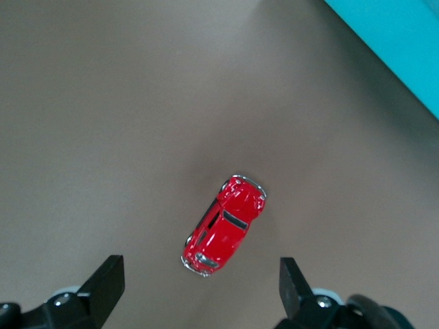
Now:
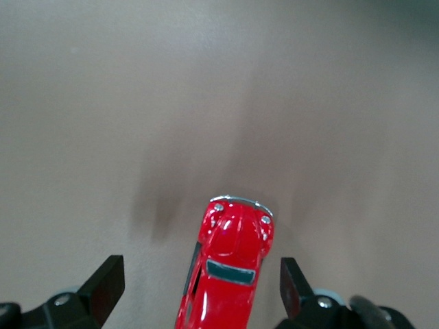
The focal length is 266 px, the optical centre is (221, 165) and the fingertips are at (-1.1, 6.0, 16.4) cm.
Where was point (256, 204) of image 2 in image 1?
[258, 187]
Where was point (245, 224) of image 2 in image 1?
[250, 197]
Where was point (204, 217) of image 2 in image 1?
[224, 185]
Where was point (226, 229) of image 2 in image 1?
[236, 196]
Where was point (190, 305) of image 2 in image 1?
[205, 233]
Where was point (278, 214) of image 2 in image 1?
[268, 197]
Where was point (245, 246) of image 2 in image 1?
[247, 209]
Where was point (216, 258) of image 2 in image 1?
[229, 210]
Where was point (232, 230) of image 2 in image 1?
[242, 198]
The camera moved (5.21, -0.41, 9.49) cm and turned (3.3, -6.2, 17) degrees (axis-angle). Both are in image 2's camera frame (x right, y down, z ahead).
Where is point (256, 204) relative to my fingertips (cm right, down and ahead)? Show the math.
In image 1: (258, 187)
Lens distortion: small
With the camera's turn undone = (258, 187) rotated by (-3.3, 6.2, -17) degrees = (295, 187)
Parallax in x = 295 - 256 = 39 px
Pixels from centre = 295 - 221 = 74 px
Depth = (focal length * move right - pixels from centre * move ahead) / parallax = (266 * 5.21 - 74 * 9.49) / 39 = (1385.86 - 702.26) / 39 = 683.6 / 39 = 17.5 cm
Right of the camera = (x - centre x) * depth / focal length = (256 - 221) * 17.5 / 266 = 2.3 cm
Down from the camera = (y - centre y) * depth / focal length = (204 - 165) * 17.5 / 266 = 2.6 cm
Offset = (right, down, depth) - fingertips = (2.3, 2.6, 17.5) - (-1.1, 6.0, 16.4) = (3.4, -3.4, 1.1) cm
Would the fingertips close on that exact spot? no
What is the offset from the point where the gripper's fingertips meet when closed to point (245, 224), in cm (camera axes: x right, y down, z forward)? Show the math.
In image 1: (250, 197)
Lens distortion: small
With the camera's turn undone = (250, 197) rotated by (-3.3, 6.2, -17) degrees = (290, 199)
Parallax in x = 290 - 245 = 45 px
Pixels from centre = 290 - 221 = 69 px
Depth = (focal length * move right - pixels from centre * move ahead) / parallax = (266 * 5.21 - 69 * 9.49) / 45 = (1385.86 - 654.81) / 45 = 731.05 / 45 = 16.2 cm
Right of the camera = (x - centre x) * depth / focal length = (245 - 221) * 16.2 / 266 = 1.5 cm
Down from the camera = (y - centre y) * depth / focal length = (224 - 165) * 16.2 / 266 = 3.6 cm
Offset = (right, down, depth) - fingertips = (1.5, 3.6, 16.2) - (-1.1, 6.0, 16.4) = (2.6, -2.4, -0.2) cm
Would the fingertips close on that exact spot? no
